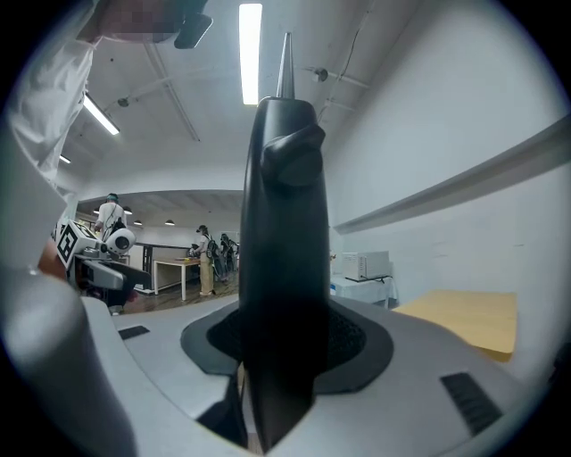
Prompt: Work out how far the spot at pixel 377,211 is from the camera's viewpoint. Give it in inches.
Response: Roughly 56.1 inches

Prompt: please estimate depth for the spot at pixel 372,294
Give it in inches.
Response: Roughly 41.8 inches

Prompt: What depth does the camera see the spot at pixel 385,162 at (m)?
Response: Roughly 1.221 meters

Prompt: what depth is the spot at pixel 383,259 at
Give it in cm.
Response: Roughly 118.0 centimeters

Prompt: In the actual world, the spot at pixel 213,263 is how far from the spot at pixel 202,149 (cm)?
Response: Roughly 270.8 centimeters

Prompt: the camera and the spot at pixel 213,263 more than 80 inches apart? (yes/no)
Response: Yes

